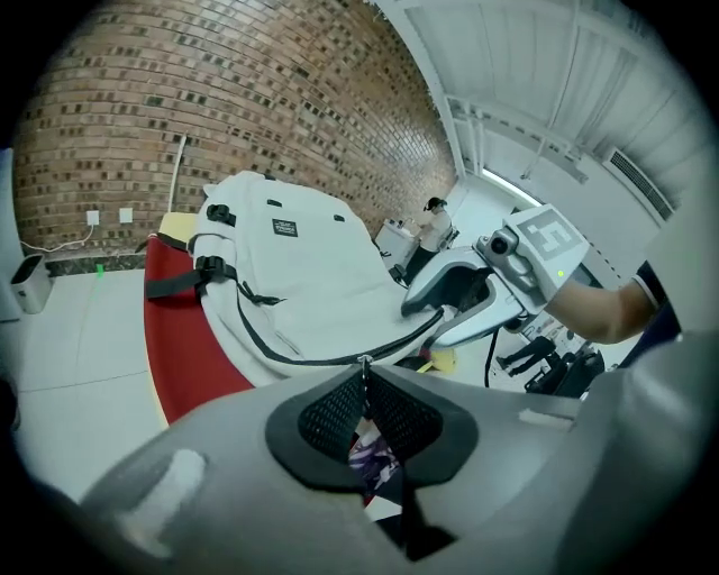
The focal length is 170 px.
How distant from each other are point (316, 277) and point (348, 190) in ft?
5.431

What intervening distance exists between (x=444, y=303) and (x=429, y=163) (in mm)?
2860

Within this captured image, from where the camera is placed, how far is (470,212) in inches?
126.17

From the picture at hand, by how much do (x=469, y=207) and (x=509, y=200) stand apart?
0.923m

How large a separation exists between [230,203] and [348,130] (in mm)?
1465

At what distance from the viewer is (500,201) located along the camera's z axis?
2.837 m

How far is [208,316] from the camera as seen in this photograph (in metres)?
0.156

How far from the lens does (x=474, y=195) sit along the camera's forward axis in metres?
3.091

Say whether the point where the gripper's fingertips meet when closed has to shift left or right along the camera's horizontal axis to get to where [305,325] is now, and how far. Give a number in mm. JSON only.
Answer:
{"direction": "left", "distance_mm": 76}

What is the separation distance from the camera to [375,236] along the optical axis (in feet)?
8.368

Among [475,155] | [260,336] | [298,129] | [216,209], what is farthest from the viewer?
[475,155]

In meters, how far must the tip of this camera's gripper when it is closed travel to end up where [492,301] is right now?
0.122

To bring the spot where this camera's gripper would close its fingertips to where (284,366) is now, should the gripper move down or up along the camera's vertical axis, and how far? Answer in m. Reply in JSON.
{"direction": "down", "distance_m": 0.023}

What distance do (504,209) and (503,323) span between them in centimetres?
427.5

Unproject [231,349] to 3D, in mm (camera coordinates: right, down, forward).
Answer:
(-137, 70, 146)

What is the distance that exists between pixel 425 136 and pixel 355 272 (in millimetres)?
2469

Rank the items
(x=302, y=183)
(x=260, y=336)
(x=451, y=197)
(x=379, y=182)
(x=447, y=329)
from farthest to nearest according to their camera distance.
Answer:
(x=451, y=197), (x=379, y=182), (x=302, y=183), (x=260, y=336), (x=447, y=329)

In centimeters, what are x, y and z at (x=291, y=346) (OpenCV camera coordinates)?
(-7.5, 6.7, 16.5)

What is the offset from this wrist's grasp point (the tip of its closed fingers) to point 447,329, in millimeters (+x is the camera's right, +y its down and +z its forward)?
(66, -13, 25)

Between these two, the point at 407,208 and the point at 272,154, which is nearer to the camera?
the point at 272,154

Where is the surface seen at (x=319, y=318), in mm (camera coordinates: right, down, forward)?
(-54, 45, 210)

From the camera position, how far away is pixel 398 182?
2033mm

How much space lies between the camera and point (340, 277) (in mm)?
281

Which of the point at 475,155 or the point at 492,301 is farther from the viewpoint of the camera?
the point at 475,155

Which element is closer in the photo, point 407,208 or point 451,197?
point 407,208

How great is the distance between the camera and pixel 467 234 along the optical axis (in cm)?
329.6

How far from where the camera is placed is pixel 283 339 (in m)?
0.169
